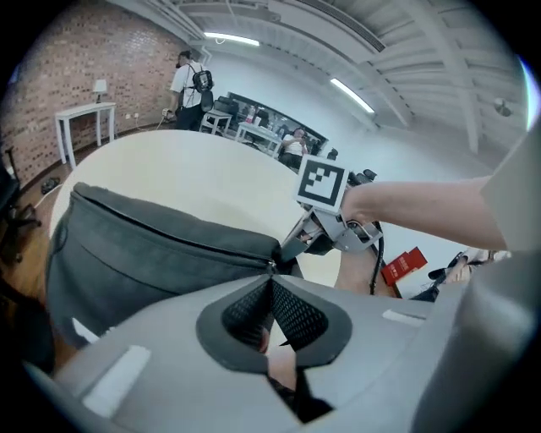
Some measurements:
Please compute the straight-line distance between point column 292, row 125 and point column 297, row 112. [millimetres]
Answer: ~450 mm
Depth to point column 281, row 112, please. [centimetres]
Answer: ~337.9 cm
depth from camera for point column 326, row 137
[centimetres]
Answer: ~373.7 cm
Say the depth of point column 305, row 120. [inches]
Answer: ~137.6 in
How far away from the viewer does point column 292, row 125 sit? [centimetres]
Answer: ~365.3 cm
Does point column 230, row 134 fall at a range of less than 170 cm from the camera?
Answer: no
